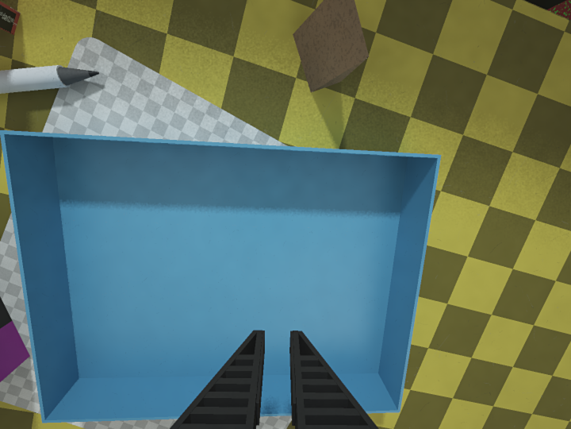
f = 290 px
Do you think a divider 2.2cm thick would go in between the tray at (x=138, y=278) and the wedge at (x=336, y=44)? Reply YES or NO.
YES
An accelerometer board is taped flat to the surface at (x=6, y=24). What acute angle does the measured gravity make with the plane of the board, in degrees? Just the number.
0
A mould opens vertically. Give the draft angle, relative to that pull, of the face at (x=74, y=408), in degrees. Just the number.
0
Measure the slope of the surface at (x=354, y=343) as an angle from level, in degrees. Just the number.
0
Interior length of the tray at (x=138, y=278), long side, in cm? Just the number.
27.1
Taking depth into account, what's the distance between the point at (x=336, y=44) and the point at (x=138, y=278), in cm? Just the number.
22.8
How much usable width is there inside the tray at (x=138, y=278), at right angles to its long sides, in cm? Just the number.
20.4
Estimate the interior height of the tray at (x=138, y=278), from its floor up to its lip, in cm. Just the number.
4.1
